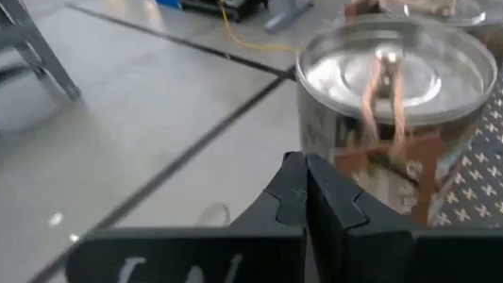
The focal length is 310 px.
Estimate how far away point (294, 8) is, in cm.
278.8
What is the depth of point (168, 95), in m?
2.027
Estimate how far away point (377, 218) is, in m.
0.063
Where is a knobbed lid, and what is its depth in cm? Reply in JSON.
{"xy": [446, 61], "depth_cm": 12.5}
